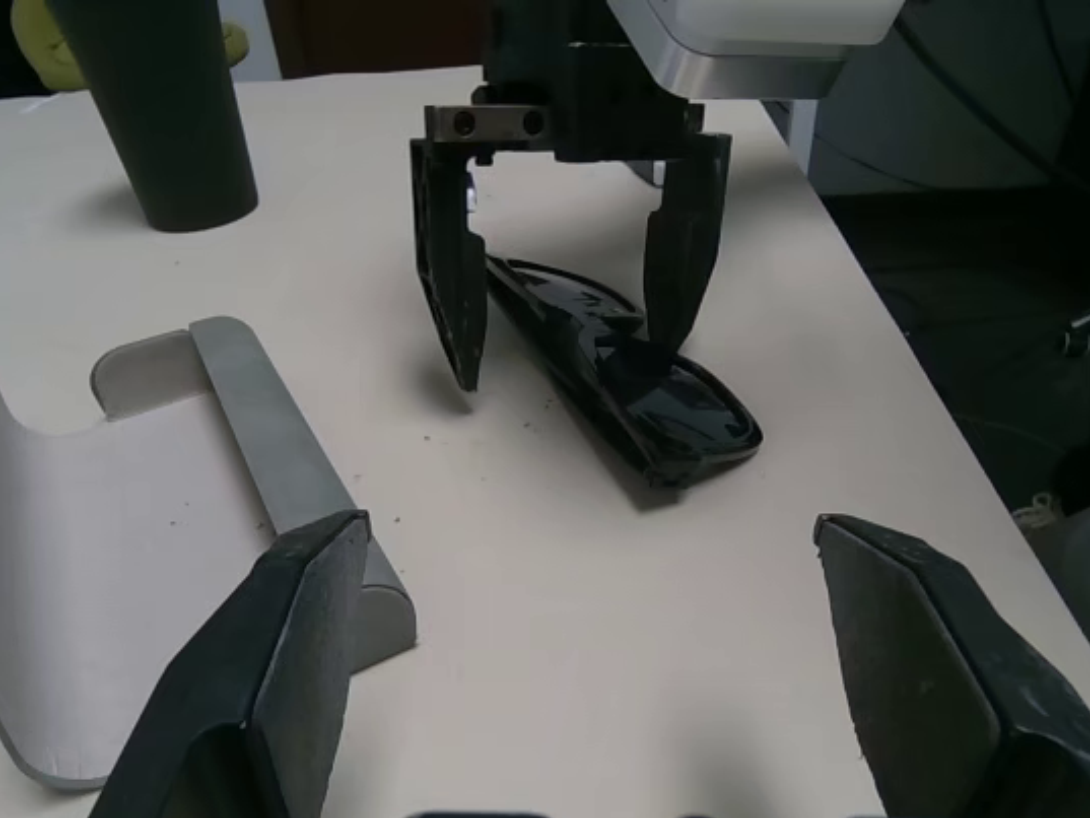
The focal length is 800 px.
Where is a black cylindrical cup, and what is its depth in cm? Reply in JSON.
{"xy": [153, 61], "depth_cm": 37.2}
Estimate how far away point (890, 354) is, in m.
0.28
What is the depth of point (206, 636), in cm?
8.8
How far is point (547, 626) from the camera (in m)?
0.20
